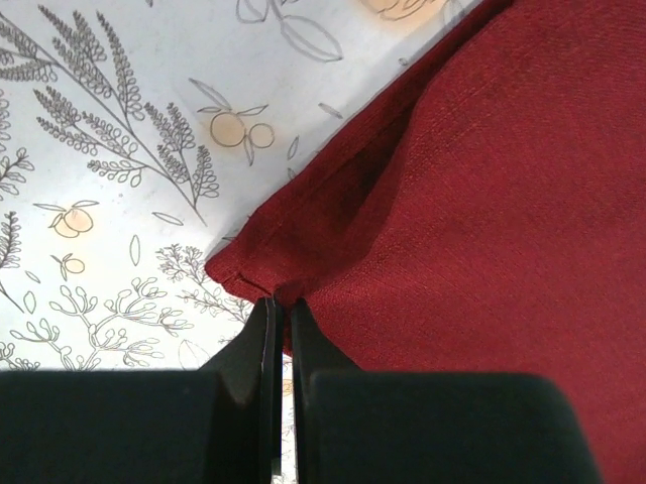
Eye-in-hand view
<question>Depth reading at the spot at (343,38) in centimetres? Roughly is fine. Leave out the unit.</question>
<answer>13</answer>
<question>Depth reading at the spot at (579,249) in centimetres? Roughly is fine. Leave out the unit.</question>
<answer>20</answer>
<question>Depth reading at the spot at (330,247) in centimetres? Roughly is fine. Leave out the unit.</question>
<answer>17</answer>
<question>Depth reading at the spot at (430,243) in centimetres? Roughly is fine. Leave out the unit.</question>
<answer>18</answer>
